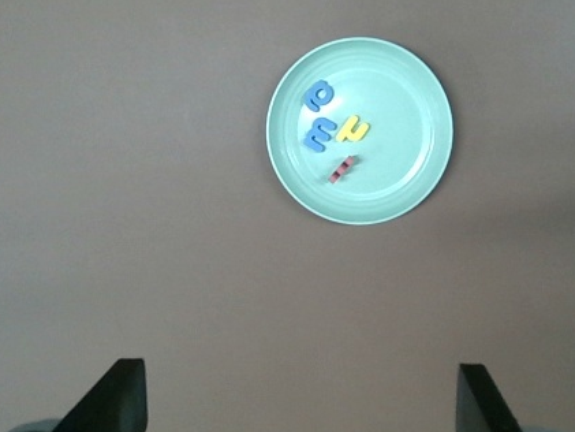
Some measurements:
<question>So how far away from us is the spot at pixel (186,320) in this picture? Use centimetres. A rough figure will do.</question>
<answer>Maybe 67 cm.</answer>
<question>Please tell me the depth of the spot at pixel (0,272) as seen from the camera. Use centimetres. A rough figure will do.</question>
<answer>It's roughly 70 cm from the lens.</answer>
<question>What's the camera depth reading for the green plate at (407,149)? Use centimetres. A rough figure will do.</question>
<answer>Its depth is about 57 cm.</answer>
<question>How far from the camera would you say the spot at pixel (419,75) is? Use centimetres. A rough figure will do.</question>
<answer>The camera is 54 cm from the spot at pixel (419,75).</answer>
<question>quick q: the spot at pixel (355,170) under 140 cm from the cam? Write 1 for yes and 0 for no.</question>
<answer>1</answer>
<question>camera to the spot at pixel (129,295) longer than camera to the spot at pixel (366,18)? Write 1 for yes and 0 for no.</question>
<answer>1</answer>
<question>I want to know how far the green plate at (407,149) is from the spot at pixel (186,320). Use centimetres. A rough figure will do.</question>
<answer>They're about 34 cm apart.</answer>
